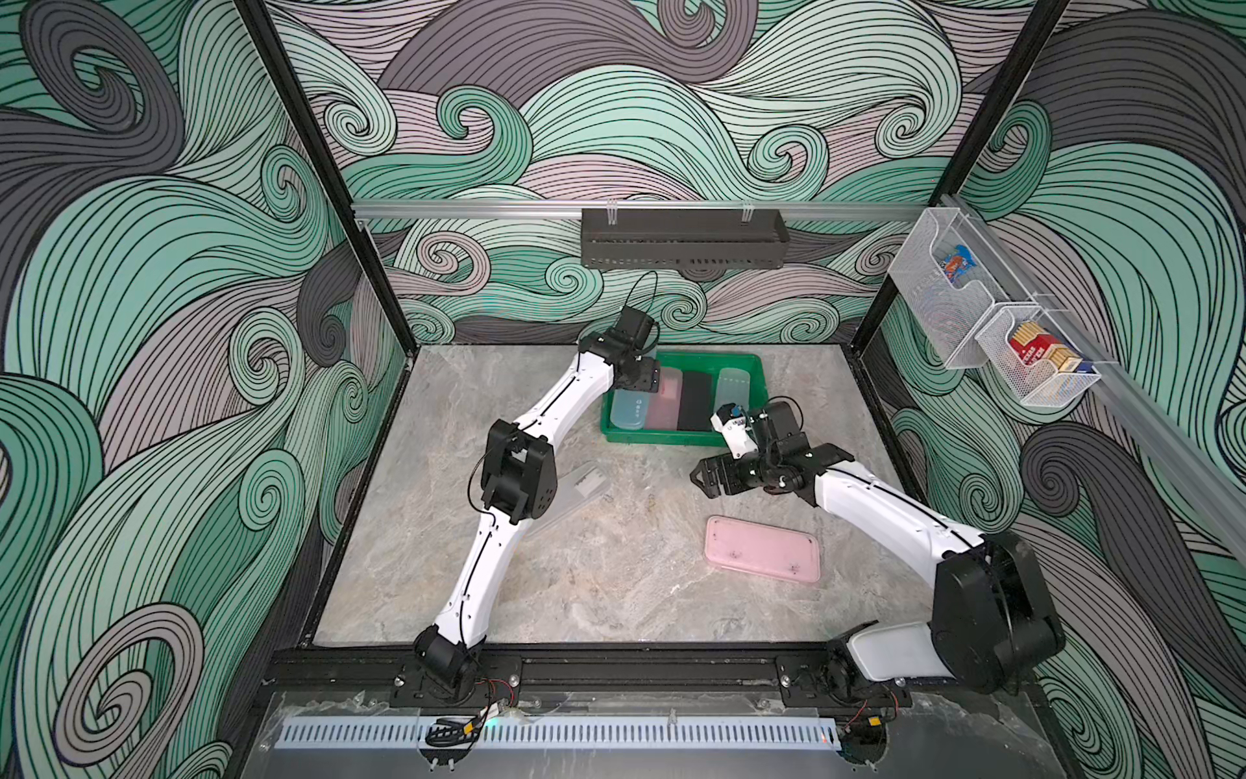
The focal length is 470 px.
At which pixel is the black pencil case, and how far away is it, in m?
(695, 400), 1.106 m
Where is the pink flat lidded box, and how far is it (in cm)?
(789, 554), 85.5 cm
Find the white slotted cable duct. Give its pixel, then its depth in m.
(795, 732), 0.711 m
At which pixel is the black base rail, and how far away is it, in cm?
(513, 680), 74.3 cm
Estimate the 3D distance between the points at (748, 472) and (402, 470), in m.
0.712
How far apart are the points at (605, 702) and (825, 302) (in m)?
0.995
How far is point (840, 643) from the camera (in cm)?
65.6
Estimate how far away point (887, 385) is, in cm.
115.7
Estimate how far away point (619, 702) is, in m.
0.736
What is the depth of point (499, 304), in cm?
118.7
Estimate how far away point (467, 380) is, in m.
1.166
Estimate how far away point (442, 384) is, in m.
1.160
